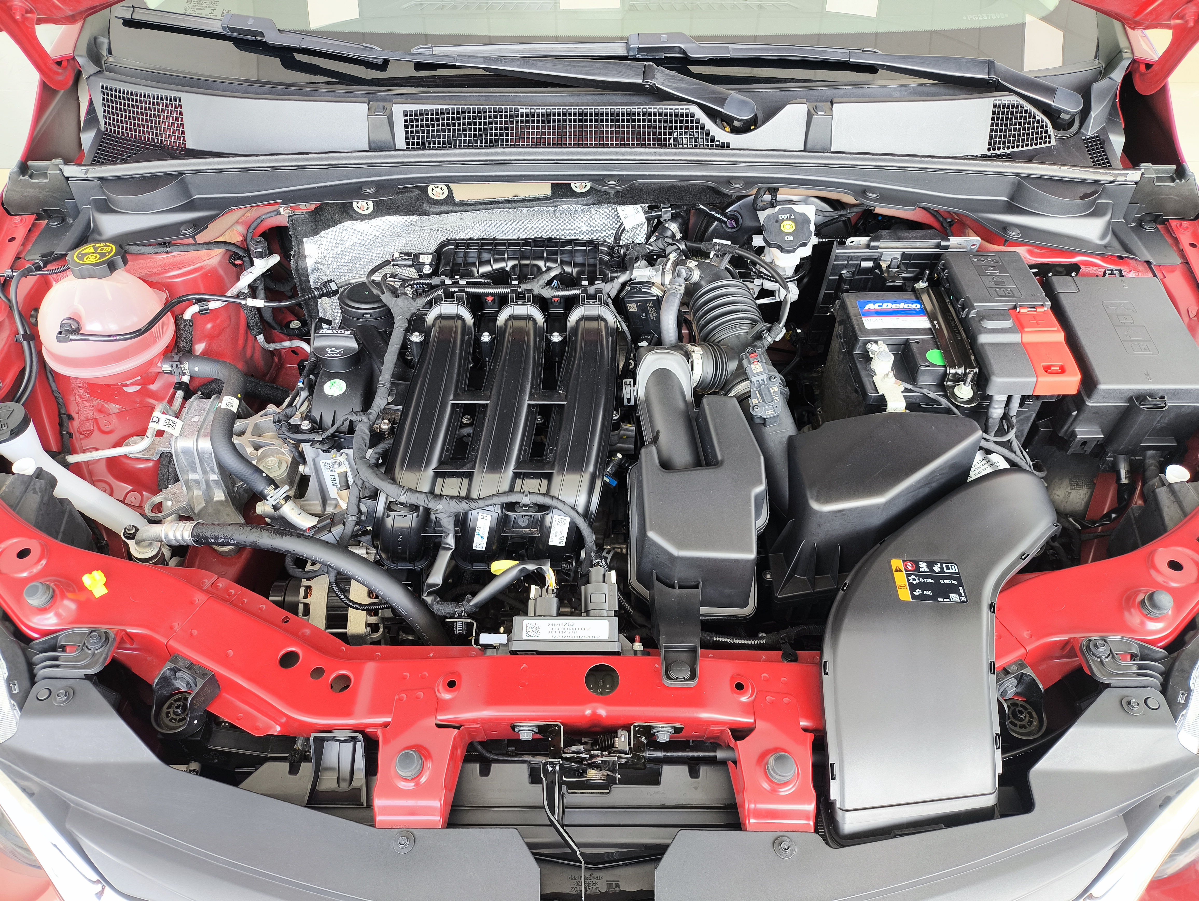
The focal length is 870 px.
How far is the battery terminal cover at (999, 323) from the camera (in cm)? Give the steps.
Edges: (978, 252), (1037, 395)
True size ~ 20.0 cm
Size in pixels = sqrt((1037 - 978)**2 + (395 - 252)**2) = 155 px
Distance from the camera = focal length * true size / size in pixels = 870 * 20.0 / 155 = 112.3 cm
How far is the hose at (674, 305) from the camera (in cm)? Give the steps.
Edges: (677, 265), (667, 346)
True size ~ 11.5 cm
Size in pixels = sqrt((677 - 667)**2 + (346 - 265)**2) = 82 px
Distance from the camera = focal length * true size / size in pixels = 870 * 11.5 / 82 = 122.0 cm
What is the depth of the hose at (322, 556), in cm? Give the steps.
Edges: (138, 529), (445, 638)
True size ~ 37.1 cm
Size in pixels = sqrt((445 - 138)**2 + (638 - 529)**2) = 326 px
Distance from the camera = focal length * true size / size in pixels = 870 * 37.1 / 326 = 99.0 cm
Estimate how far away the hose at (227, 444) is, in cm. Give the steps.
Edges: (193, 354), (297, 528)
True size ~ 25.0 cm
Size in pixels = sqrt((297 - 193)**2 + (528 - 354)**2) = 203 px
Distance from the camera = focal length * true size / size in pixels = 870 * 25.0 / 203 = 107.1 cm
